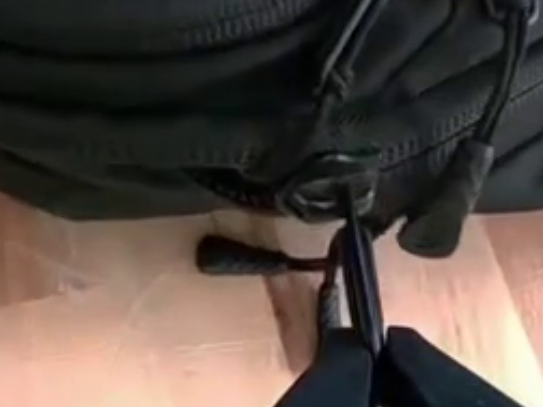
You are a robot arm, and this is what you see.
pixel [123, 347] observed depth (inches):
7.8
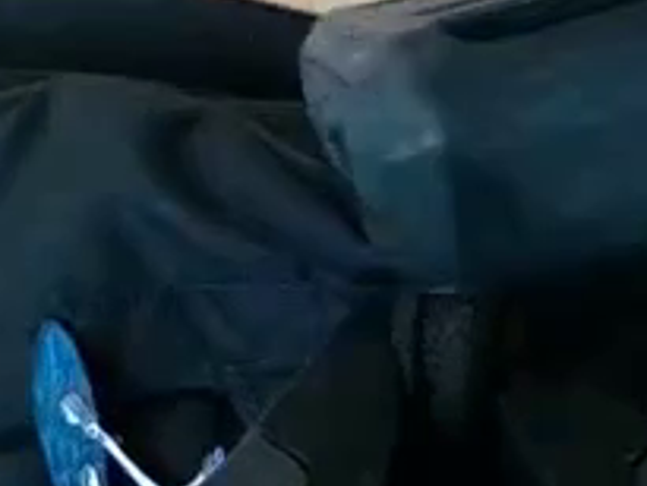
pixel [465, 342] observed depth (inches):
3.4
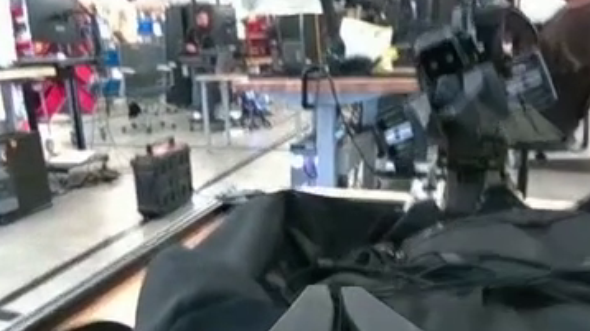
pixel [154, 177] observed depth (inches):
137.4
